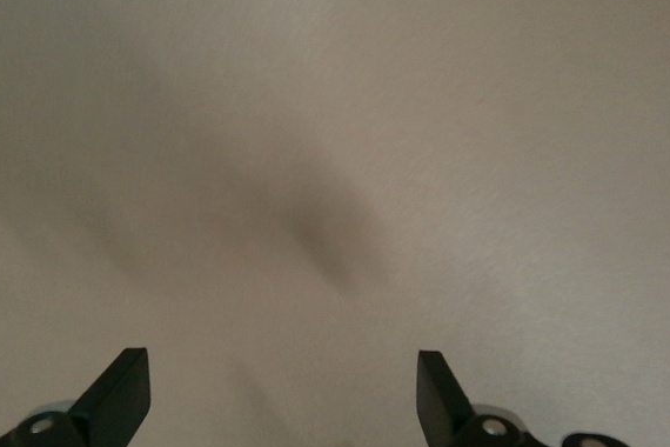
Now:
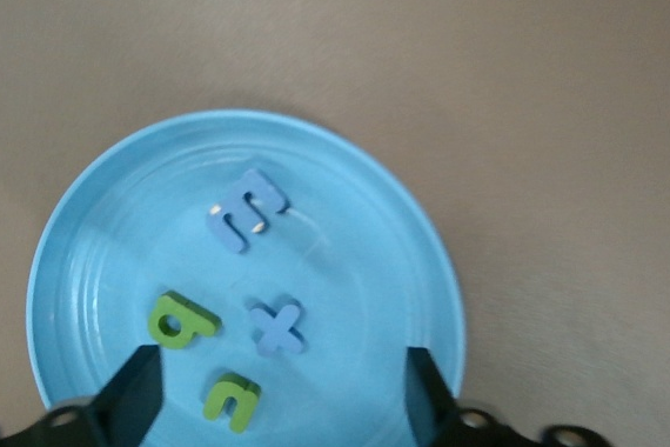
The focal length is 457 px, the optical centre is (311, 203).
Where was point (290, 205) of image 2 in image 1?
out of view
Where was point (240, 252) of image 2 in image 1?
out of view
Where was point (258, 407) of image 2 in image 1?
out of view
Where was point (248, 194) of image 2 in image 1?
out of view
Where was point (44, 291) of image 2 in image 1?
out of view
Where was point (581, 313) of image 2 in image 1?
out of view
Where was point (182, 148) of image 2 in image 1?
out of view
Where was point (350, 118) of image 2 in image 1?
out of view
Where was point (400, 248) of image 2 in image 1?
out of view
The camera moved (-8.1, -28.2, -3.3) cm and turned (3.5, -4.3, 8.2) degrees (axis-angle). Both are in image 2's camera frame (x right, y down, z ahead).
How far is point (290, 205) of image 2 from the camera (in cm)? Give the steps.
In image 1: out of view, so can't triangulate
Depth ≈ 21.4 cm
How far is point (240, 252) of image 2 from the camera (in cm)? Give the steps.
In image 1: out of view, so can't triangulate
Depth ≈ 21.9 cm
